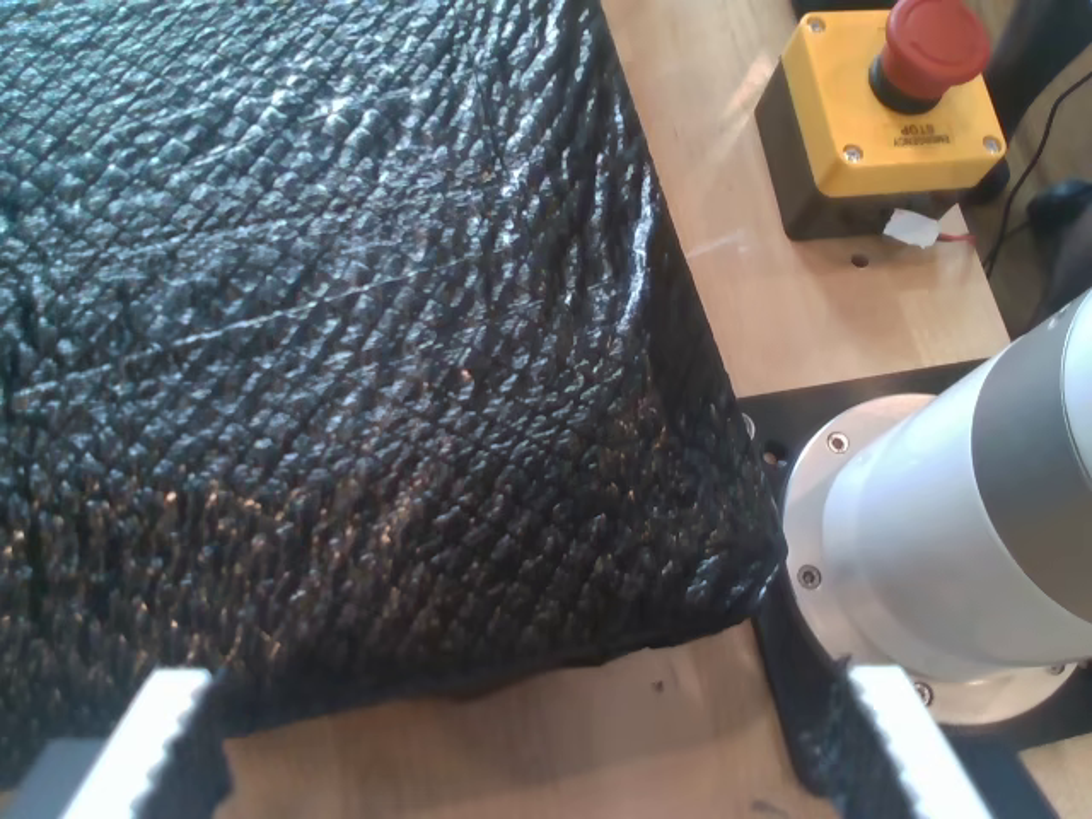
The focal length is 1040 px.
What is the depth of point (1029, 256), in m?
1.250
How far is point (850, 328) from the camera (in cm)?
43.0
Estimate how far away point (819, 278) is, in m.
0.436
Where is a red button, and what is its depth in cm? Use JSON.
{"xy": [939, 43], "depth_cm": 37.9}
